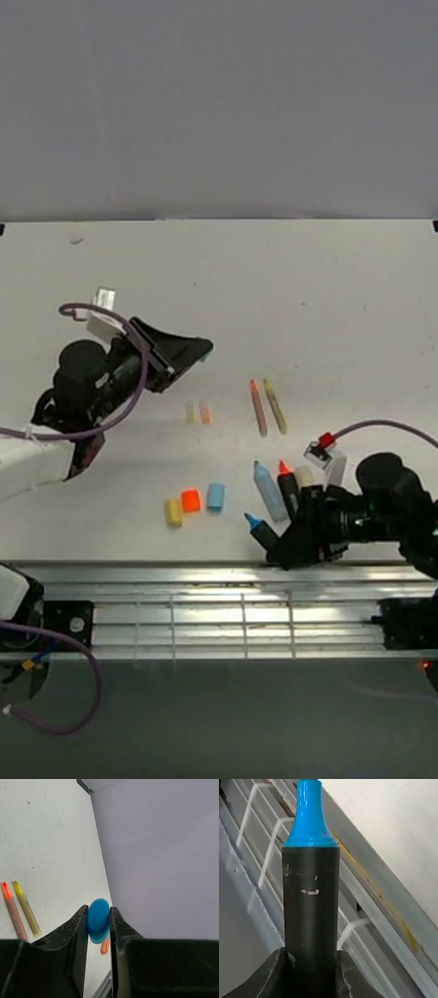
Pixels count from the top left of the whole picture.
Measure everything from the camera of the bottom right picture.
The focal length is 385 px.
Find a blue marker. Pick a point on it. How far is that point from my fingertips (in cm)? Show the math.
Where the fingertips would meet: at (312, 959), depth ~ 14.9 cm
Blue marker: at (309, 970), depth ~ 12.4 cm
Forward = object depth - fingertip depth = 12.4 - 14.9 = -2.5 cm
Right of the fingertips ~ 0.0 cm
Down from the fingertips ~ 0.1 cm
Distance = sqrt(forward**2 + right**2 + down**2) = sqrt((-2.5)**2 + 0.0**2 + 0.1**2) = 2.5 cm
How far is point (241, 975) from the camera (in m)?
0.362
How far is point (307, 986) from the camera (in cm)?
12.6
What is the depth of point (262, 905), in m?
0.311
